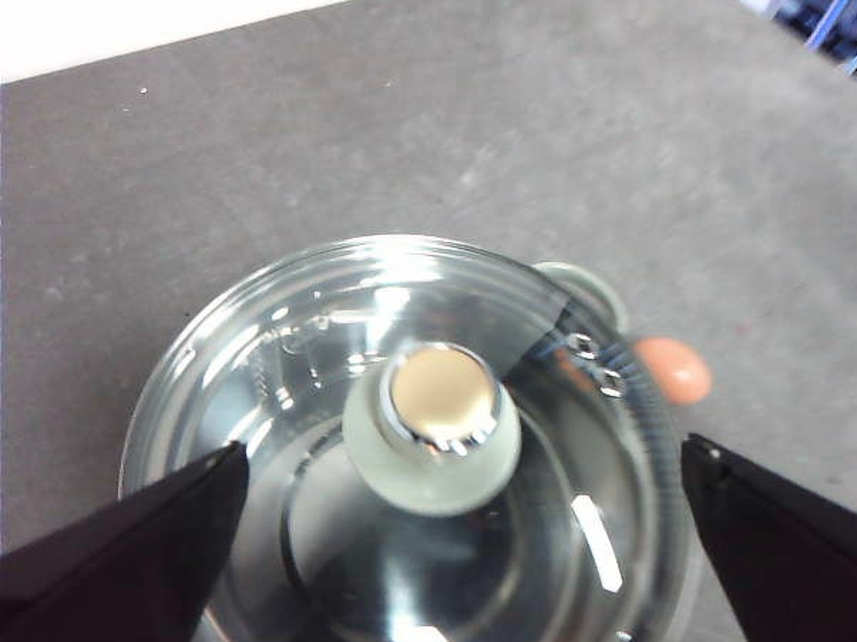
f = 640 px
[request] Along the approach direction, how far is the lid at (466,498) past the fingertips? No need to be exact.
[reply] I'd say 0.09 m.
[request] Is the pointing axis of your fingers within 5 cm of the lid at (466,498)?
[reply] Nope
